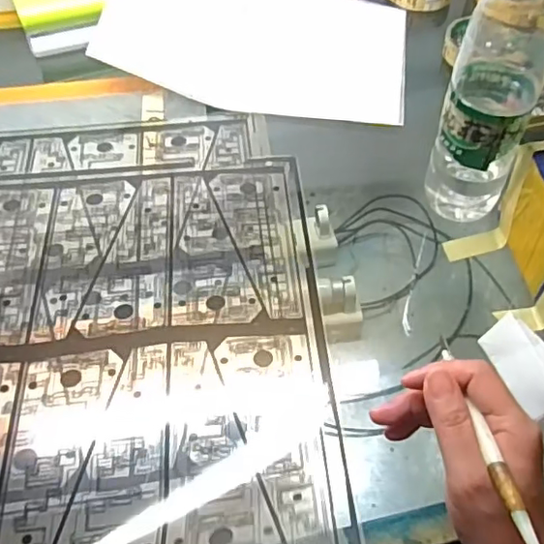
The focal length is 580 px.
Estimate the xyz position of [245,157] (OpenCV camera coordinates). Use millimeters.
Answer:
(-21, -104, 537)

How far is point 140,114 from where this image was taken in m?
0.581

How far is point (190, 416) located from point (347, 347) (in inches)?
10.41

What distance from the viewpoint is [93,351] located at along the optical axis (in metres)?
0.414

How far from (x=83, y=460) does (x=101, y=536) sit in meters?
0.048

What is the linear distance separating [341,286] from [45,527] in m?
0.332

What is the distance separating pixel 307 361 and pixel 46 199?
0.882 feet

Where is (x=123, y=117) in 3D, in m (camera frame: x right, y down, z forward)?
(-0.140, -0.148, 0.577)

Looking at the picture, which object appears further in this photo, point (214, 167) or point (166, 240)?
point (214, 167)

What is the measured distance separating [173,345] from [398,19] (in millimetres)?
485

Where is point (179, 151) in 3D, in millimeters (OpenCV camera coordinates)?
(-81, -110, 542)

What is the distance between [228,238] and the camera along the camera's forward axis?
1.556ft

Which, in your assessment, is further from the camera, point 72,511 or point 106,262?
point 106,262

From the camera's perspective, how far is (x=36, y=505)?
0.354 meters

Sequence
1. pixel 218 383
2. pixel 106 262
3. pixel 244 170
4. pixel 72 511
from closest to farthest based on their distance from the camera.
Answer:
pixel 72 511 < pixel 218 383 < pixel 106 262 < pixel 244 170

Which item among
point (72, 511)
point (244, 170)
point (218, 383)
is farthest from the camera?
point (244, 170)

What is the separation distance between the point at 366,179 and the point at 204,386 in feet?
1.605

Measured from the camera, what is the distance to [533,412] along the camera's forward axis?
1.187 ft

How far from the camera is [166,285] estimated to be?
44.8cm

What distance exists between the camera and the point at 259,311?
1.408ft

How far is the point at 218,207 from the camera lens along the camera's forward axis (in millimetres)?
495

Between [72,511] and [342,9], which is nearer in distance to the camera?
[72,511]

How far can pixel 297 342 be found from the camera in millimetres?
412
